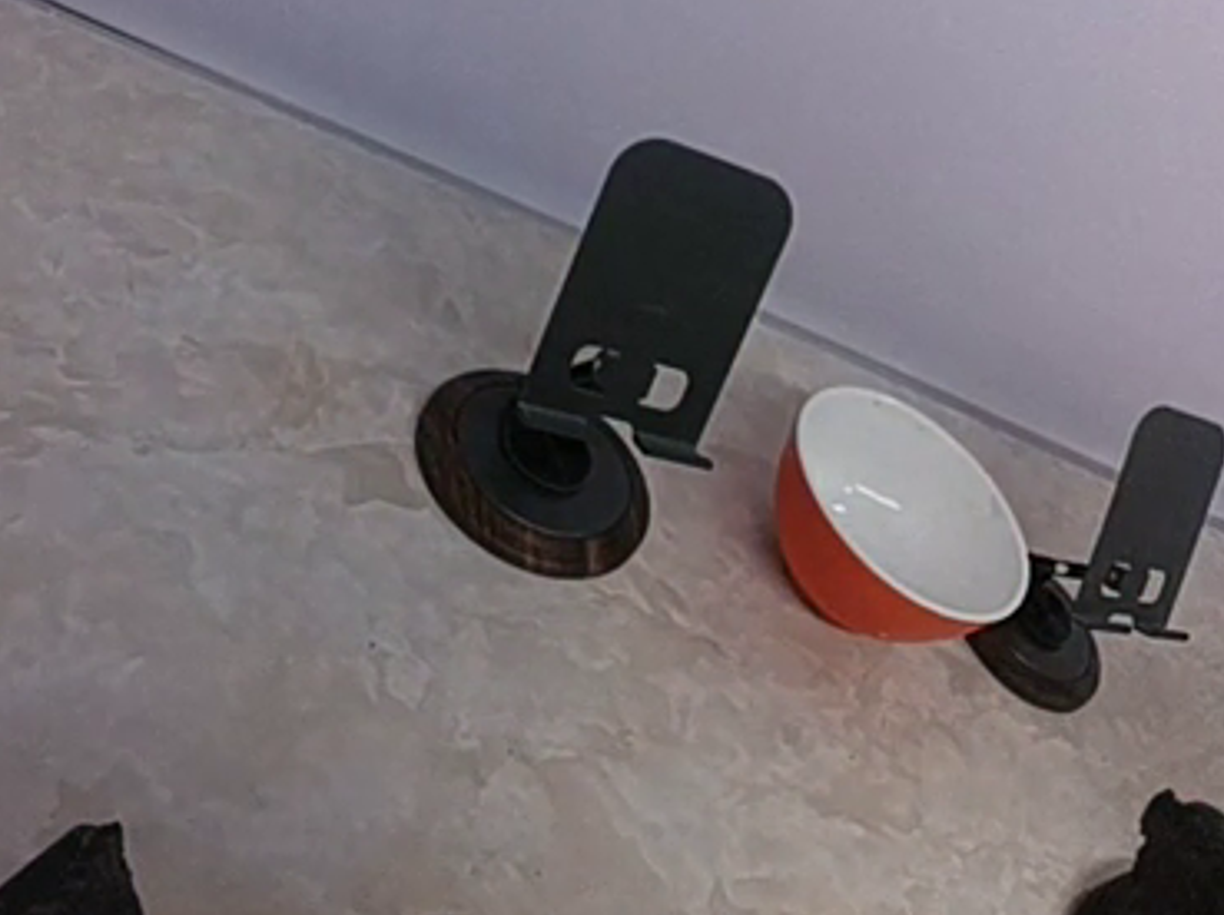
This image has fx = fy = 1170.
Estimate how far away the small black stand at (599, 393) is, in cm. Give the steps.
Actual size: about 15.1 cm
Opposite edges: (482, 543), (766, 179)
Apparent size = sqrt((766 - 482)^2 + (543 - 179)^2) = 462 px
Depth = focal length * actual size / apparent size = 1170 * 15.1 / 462 = 38.2 cm
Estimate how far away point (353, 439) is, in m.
0.387
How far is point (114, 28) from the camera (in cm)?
53.1
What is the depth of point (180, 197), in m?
0.428
